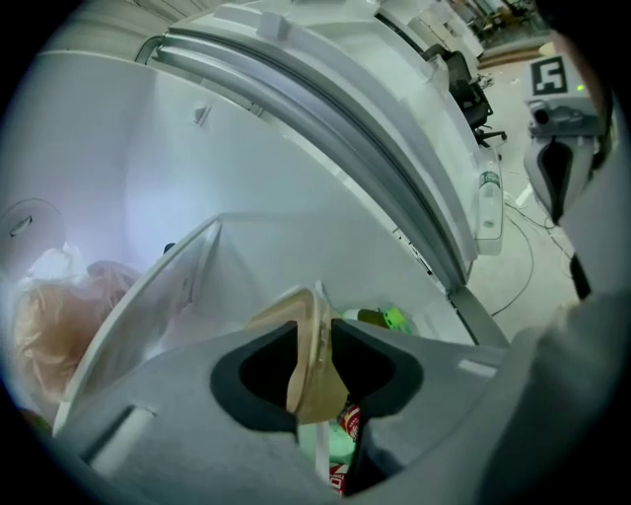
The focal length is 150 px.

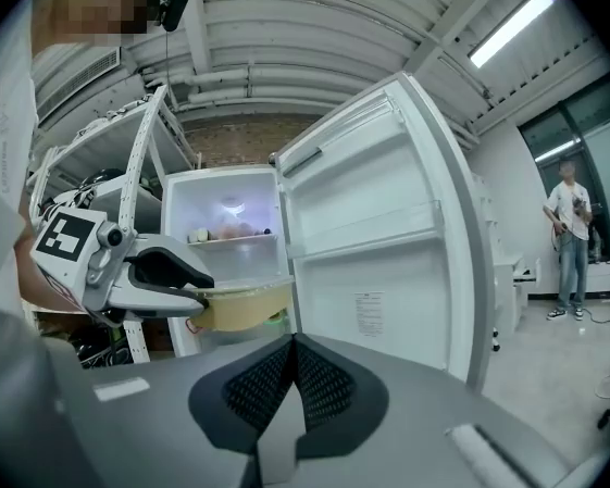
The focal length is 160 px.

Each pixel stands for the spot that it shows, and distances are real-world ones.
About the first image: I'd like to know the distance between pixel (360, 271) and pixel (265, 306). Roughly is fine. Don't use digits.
twenty-one centimetres
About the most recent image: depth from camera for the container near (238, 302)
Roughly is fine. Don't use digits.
fifteen centimetres
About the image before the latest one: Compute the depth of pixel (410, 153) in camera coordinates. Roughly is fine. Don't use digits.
sixteen centimetres
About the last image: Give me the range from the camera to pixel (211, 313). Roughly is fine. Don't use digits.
fifteen centimetres
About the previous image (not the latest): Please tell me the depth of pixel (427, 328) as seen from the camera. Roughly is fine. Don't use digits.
thirty-one centimetres
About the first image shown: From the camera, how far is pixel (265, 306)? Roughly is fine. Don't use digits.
thirty centimetres
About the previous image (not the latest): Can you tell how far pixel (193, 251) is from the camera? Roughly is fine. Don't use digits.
eighteen centimetres
